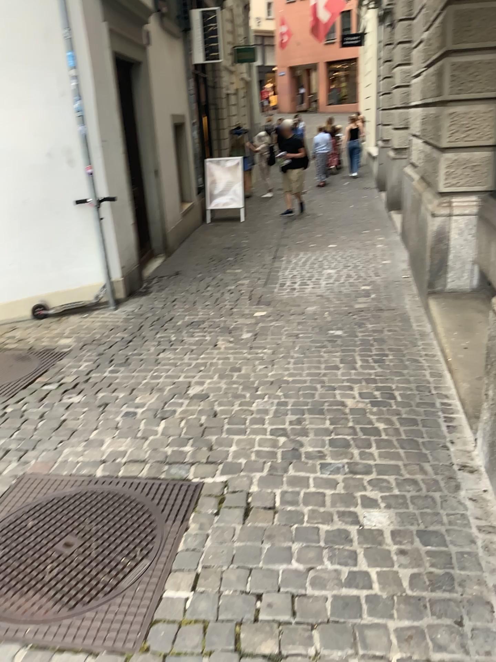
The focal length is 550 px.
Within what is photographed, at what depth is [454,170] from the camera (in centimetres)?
395

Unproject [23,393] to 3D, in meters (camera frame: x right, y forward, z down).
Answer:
(-1.32, 3.25, 0.41)

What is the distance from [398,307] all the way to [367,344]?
0.91 meters

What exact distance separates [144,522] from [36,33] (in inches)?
153

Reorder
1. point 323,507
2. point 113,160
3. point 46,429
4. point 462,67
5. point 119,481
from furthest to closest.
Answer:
1. point 113,160
2. point 462,67
3. point 46,429
4. point 119,481
5. point 323,507

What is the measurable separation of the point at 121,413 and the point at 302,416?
954mm

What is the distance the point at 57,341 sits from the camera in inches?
162

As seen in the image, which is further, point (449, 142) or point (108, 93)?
point (108, 93)

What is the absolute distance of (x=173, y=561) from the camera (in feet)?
6.03

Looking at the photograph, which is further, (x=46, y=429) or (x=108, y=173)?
(x=108, y=173)

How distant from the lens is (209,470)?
2344 millimetres

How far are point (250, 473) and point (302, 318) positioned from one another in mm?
2247

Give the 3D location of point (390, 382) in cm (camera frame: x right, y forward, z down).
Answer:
(82, 314, 34)

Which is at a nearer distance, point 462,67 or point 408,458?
point 408,458

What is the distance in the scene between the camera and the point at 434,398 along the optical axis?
115 inches

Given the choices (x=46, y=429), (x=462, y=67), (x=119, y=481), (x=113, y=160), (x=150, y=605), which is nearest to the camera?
(x=150, y=605)

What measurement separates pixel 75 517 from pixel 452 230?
10.7ft

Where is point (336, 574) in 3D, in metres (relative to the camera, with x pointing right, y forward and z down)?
(0.28, 1.73, 0.78)

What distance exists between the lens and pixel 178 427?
9.02 feet

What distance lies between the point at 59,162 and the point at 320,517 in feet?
12.3

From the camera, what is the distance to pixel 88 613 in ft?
5.44

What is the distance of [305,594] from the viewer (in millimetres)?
1659

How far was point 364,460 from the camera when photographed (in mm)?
2365
